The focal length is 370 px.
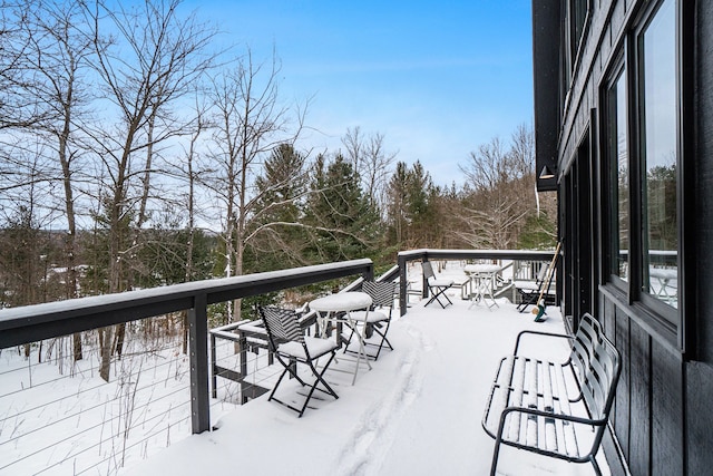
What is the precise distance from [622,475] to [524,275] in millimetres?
9103

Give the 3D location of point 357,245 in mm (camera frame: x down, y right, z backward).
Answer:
(326, 23, -15406)

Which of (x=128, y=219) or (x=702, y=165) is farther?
(x=128, y=219)

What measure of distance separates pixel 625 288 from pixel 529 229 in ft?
49.6

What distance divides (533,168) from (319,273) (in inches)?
641

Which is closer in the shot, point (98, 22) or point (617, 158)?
point (617, 158)

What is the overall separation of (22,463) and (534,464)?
5.42 m

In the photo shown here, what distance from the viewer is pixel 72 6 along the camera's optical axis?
7082mm

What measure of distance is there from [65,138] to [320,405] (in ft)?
25.0

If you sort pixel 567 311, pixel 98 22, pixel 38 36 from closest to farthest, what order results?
pixel 567 311 < pixel 38 36 < pixel 98 22

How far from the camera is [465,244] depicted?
1938 cm

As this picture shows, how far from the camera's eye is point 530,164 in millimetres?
17172

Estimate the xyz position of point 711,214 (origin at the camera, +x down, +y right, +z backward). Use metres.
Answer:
(-0.06, 0.96, -0.99)

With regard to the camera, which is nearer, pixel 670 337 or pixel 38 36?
pixel 670 337

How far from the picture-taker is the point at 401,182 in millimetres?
21141

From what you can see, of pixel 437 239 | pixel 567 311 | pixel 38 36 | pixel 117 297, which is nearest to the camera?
pixel 117 297

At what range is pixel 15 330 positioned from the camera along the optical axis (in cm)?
169

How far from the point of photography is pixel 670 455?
4.13 feet

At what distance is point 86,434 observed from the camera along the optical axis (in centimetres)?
495

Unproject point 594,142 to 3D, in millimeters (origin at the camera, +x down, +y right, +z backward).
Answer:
(-671, 1665, -2578)

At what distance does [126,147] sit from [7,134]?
7.33 feet

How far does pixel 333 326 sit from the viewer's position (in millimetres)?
5477

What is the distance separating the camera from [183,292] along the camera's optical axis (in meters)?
2.41
